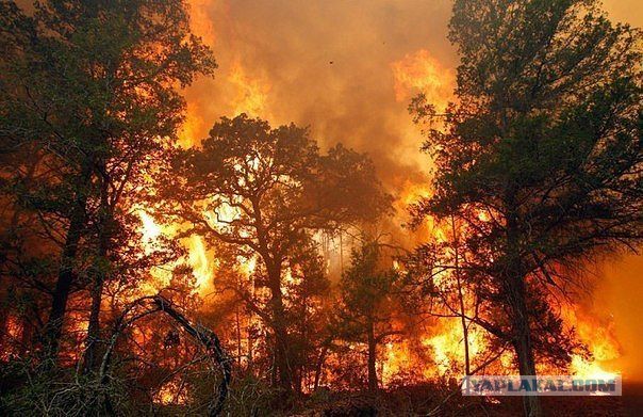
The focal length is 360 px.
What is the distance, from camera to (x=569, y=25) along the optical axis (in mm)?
13250

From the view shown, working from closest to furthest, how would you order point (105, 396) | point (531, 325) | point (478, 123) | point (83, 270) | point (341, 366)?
1. point (105, 396)
2. point (83, 270)
3. point (478, 123)
4. point (531, 325)
5. point (341, 366)

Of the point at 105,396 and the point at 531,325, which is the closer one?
the point at 105,396

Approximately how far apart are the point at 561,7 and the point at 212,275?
1225 inches

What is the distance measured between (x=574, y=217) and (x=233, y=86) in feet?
122

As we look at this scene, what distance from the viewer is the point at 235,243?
71.5 feet

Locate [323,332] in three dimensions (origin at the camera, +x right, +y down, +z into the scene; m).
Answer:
(0.09, 7.03, 20.69)

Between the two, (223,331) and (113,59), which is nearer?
(113,59)

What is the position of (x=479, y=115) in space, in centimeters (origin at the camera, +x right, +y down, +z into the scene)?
(653, -383, 1502)

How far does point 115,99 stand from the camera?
38.7 ft

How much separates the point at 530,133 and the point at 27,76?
1583cm

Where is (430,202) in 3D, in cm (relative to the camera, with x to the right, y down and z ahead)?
(438, -26, 1459)

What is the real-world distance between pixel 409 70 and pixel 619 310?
33.7 metres

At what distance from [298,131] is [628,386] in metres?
26.3

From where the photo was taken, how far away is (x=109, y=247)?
11992mm

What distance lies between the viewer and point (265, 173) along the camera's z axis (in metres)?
20.8

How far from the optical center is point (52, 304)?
1194 cm

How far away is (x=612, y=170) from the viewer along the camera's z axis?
10430 millimetres

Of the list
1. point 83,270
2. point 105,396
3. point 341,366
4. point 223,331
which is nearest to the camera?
point 105,396

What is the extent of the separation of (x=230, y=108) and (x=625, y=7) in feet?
135

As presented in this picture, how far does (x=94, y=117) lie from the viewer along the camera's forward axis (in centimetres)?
1074

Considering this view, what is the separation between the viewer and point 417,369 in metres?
24.0

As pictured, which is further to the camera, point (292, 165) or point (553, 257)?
point (292, 165)
